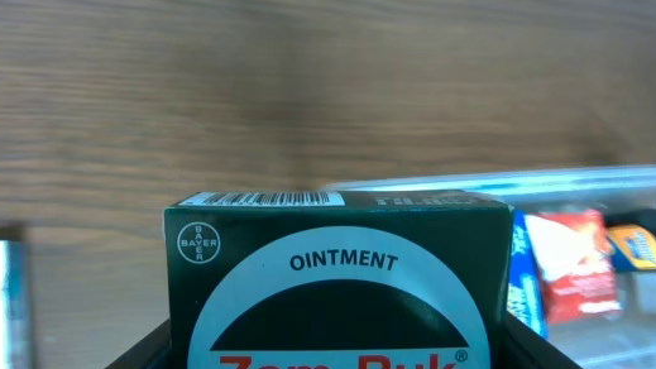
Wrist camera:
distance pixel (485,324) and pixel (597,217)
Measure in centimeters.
about 32.4 centimeters

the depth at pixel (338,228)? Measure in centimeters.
about 7.0 centimeters

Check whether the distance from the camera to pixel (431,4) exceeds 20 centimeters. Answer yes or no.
yes

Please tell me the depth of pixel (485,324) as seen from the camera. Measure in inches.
about 2.9 inches

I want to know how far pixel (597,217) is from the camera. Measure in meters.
about 0.334 meters

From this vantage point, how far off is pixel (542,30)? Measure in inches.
about 16.5 inches

